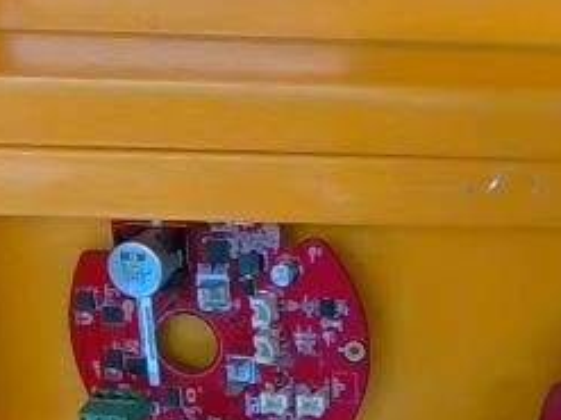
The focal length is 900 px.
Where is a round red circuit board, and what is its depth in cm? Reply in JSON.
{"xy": [287, 348], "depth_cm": 25.8}
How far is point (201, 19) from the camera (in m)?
0.241
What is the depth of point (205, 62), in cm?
21.8
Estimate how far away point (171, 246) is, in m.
0.247
